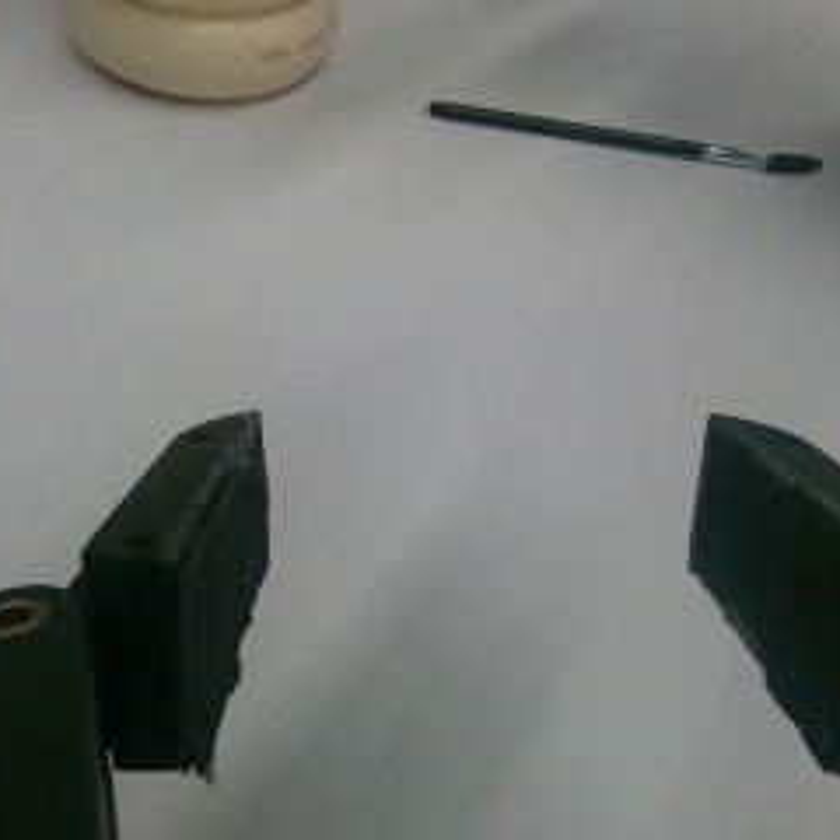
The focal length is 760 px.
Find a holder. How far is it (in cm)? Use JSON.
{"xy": [201, 43], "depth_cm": 25.5}
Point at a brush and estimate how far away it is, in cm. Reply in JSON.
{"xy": [621, 138], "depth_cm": 30.7}
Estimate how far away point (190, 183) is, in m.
0.252
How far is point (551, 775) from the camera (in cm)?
16.0
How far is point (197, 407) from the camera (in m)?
0.201
